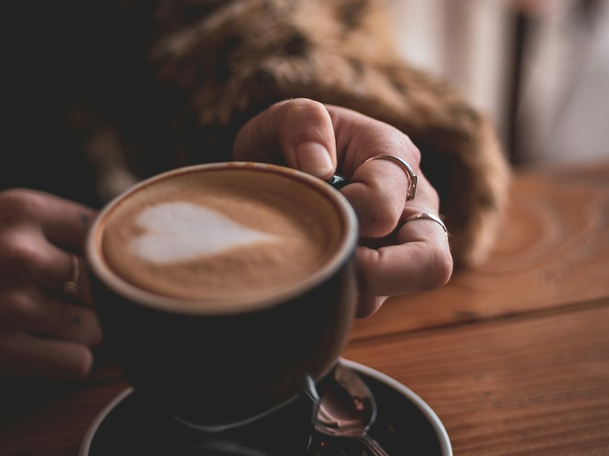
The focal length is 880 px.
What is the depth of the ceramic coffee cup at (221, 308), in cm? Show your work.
Endpoints: (91, 293), (356, 293)
Real span ≈ 10.9 cm
Apparent span = 356 - 91 = 265 px
Depth = focal length · real span / apparent span = 880 · 10.9 / 265 = 36.2 cm
